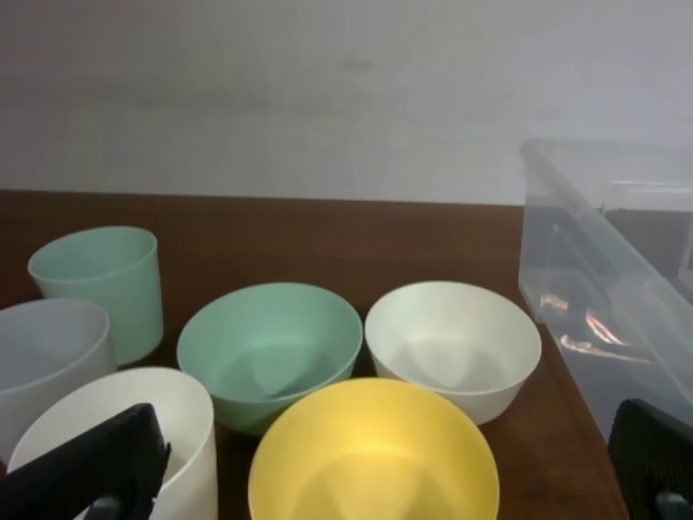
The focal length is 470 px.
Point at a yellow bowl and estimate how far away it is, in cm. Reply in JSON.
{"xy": [373, 454], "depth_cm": 28.3}
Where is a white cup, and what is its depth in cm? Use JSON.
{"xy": [31, 353], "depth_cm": 27.5}
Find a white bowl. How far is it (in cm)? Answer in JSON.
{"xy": [454, 340], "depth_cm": 37.9}
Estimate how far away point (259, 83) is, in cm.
55.1
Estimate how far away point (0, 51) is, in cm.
53.2
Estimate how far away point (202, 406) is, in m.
0.21
